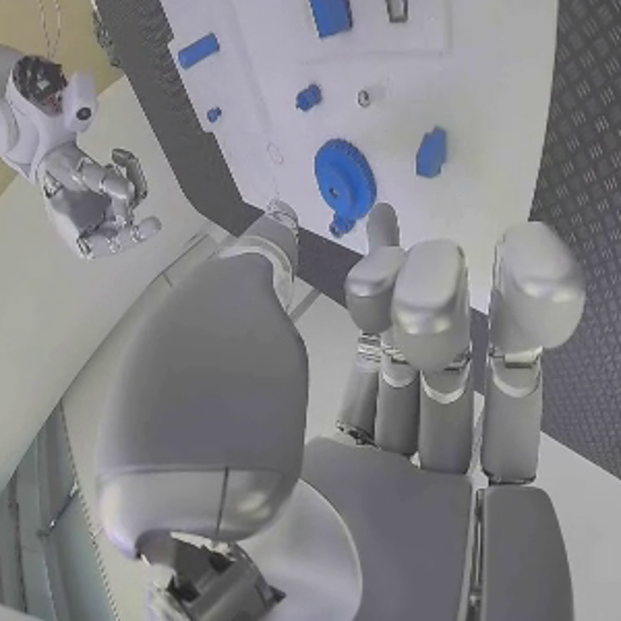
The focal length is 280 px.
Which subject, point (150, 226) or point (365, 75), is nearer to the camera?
point (365, 75)

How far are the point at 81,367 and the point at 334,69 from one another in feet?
6.08

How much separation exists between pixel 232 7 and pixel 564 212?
266 mm

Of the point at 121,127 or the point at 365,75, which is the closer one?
the point at 365,75

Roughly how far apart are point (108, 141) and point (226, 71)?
139.2 centimetres

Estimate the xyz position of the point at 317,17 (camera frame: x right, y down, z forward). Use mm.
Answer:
(2, -124, 117)

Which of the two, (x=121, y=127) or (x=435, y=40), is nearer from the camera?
(x=435, y=40)

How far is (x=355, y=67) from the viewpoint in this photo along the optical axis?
0.15m

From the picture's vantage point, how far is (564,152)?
0.316ft

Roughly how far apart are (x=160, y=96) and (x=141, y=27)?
0.11m

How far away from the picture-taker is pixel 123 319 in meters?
1.52

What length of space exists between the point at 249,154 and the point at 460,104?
25.8 centimetres

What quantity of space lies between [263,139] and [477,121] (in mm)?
220

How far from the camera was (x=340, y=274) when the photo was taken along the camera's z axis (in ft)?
1.16

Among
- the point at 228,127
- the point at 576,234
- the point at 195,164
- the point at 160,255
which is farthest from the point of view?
the point at 160,255

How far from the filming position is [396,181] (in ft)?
0.63

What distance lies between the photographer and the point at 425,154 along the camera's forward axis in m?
0.14

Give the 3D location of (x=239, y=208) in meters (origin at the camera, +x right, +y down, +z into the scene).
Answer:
(-0.122, -0.137, 0.453)

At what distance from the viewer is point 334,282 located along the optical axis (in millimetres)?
383

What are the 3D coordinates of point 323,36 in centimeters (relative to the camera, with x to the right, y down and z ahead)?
(0.6, -11.9, 12.4)

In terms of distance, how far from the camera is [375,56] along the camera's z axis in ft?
0.44

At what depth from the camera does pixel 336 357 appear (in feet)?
3.69

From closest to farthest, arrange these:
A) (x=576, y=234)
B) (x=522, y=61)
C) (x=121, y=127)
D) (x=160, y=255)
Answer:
(x=522, y=61), (x=576, y=234), (x=121, y=127), (x=160, y=255)
